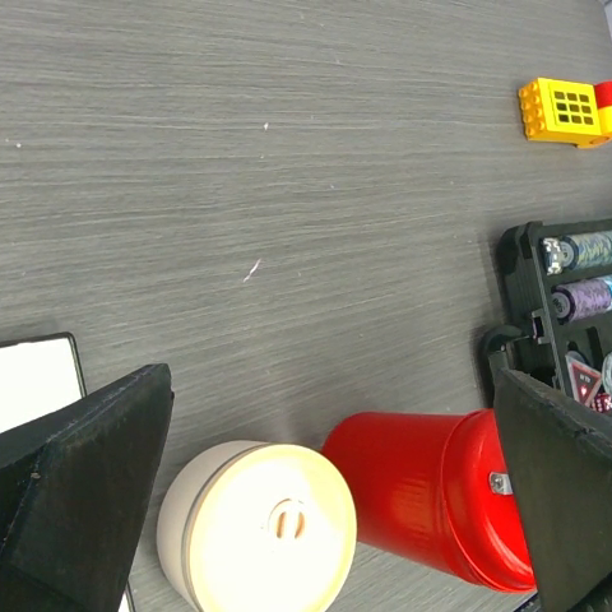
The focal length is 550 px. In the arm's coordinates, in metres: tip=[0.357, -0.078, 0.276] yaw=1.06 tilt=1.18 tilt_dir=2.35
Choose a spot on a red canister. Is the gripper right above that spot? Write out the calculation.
Red canister: pixel (417, 462)
Where the gripper would land: (114, 409)
Gap right in the picture ~ 0.162 m
Gap up in the picture ~ -0.033 m
Picture right, in the arm's axes = (cos(yaw), sin(yaw)) = (cos(1.06), sin(1.06)) = (0.489, 0.872)
Picture up, in the arm's axes = (-sin(yaw), cos(yaw)) = (-0.872, 0.489)
Move = gap right * picture right + gap up * picture up = 0.162 * (0.489, 0.872) + (-0.033) * (-0.872, 0.489) = (0.108, 0.125) m
Goal = tip + move = (0.357, -0.078) + (0.108, 0.125) = (0.465, 0.047) m
Length of the move = sqrt(0.108**2 + 0.125**2) = 0.165 m
Lined up (within 0.02 m)? 0.165 >= 0.02, so no
